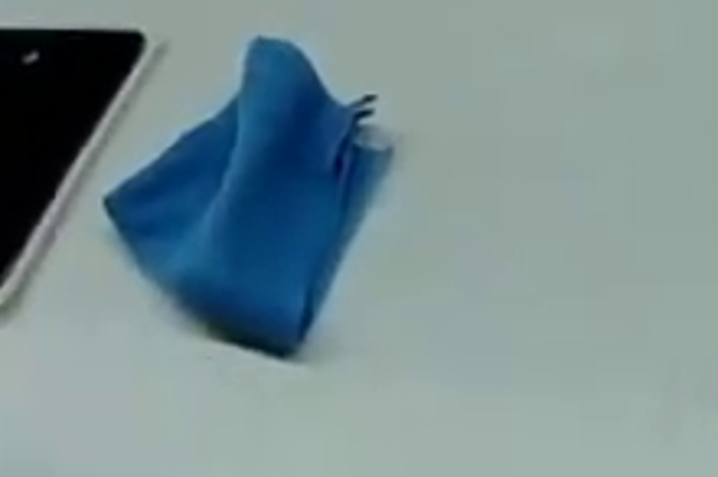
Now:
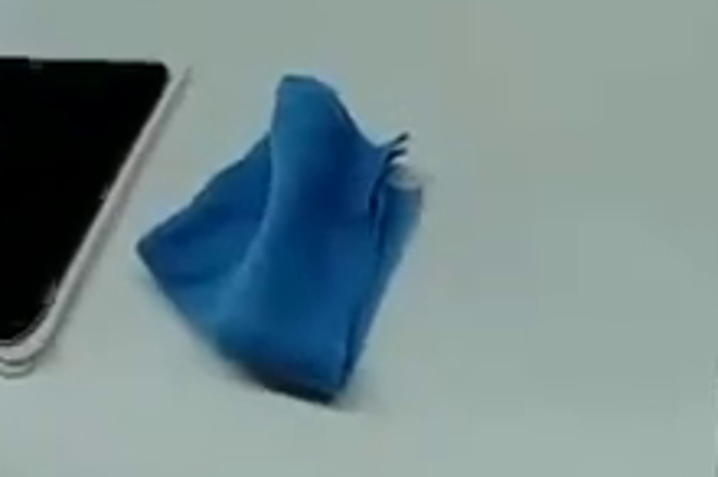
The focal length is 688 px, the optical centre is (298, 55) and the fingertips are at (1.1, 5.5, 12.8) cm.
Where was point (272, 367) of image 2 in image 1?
[230, 319]
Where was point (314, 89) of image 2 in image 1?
[283, 50]
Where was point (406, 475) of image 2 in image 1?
[366, 433]
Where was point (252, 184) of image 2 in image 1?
[219, 141]
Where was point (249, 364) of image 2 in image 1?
[208, 316]
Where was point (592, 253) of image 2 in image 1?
[560, 218]
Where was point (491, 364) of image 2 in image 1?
[455, 323]
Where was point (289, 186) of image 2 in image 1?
[253, 142]
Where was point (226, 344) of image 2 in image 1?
[186, 295]
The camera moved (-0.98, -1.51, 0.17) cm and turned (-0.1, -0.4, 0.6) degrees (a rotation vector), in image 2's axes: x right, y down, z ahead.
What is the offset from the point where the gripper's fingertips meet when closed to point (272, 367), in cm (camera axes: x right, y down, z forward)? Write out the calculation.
Match in image 1: (230, 319)
Lens distortion: too large to triangulate
Estimated depth ≈ 19.4 cm
Right of the camera ≈ -0.8 cm
Down from the camera ≈ 9.5 cm
Offset = (right, down, depth) − fingertips = (-0.8, 9.5, 19.4) − (1.1, 5.5, 12.8) = (-1.9, 4.0, 6.6) cm
Would the fingertips close on that exact spot? no
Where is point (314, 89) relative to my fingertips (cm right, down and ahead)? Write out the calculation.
Match in image 1: (283, 50)
Lens distortion: small
Without the rotation = (283, 50) rotated by (0.1, 0.4, -0.6) degrees = (288, 49)
Shift in y = 49 − 89 = -40 px
Pixels from centre = 49 − 55 = -6 px
Depth = (focal length × move down − pixels from centre × move ahead) ÷ shift = (688 × (-1.51) − (-6) × 0.17) ÷ (-40) = (-1038.88 − (-1.02)) ÷ (-40) = -1037.86 ÷ (-40) = 25.9 cm
Right of the camera = (x − centre x) × depth ÷ focal length = (314 − 298) × 25.9 ÷ 688 = 0.6 cm
Down from the camera = (y − centre y) × depth ÷ focal length = (89 − 55) × 25.9 ÷ 688 = 1.3 cm
Offset = (right, down, depth) − fingertips = (0.6, 1.3, 25.9) − (1.1, 5.5, 12.8) = (-0.5, -4.2, 13.1) cm
Would the fingertips close on that exact spot? no
